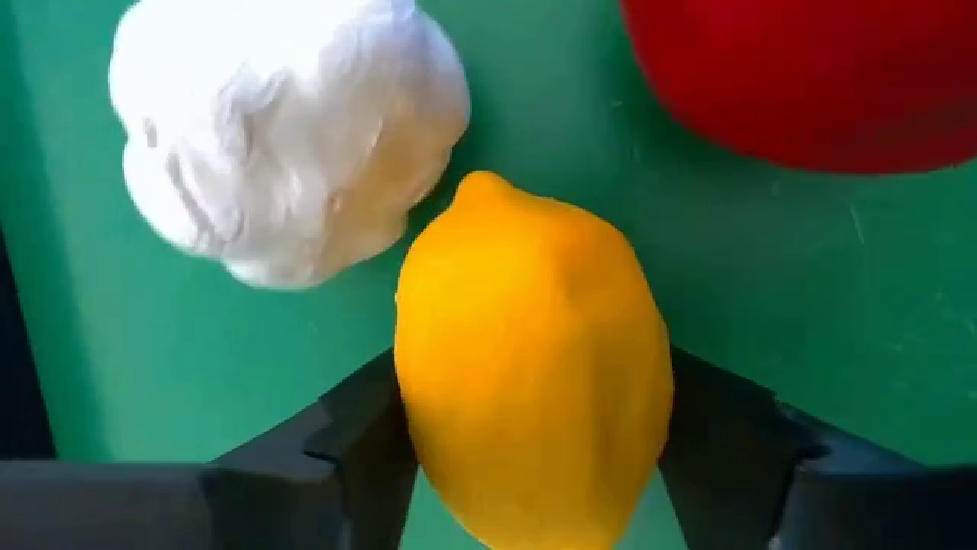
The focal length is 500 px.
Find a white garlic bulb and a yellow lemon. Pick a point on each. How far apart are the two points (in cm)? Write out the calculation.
White garlic bulb: at (290, 100), depth ≈ 7.2 cm
Yellow lemon: at (535, 365), depth ≈ 7.3 cm
Difference across the image ≈ 5.3 cm
Depth difference = 7.3 - 7.2 = 0.1 cm
Straight-line distance = √(difference across the image² + depth difference²) = √(5.3² + 0.1²) = 5.3 cm
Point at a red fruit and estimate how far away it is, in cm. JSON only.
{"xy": [826, 84], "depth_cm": 6.0}
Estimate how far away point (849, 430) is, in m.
0.11
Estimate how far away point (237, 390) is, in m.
0.14
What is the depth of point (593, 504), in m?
0.08
